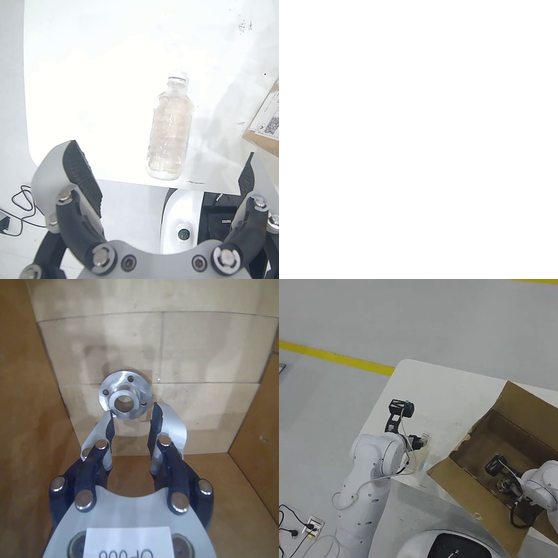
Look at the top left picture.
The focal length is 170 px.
What is the distance between the camera and the bottle at (168, 127), in mm? No need to be exact.
Answer:
268 millimetres
I need to know if pixel (35, 213) is closer than 2000 millimetres to the camera.
Answer:
yep
Pixel (126, 122) and pixel (153, 249): which of them is farther from the lens?
Answer:
pixel (153, 249)
